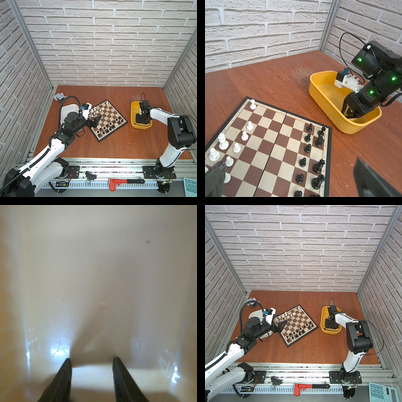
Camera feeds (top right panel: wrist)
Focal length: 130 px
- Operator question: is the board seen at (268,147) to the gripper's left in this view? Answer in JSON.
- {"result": true}
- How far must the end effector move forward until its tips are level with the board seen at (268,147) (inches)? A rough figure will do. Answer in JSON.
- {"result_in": 7}
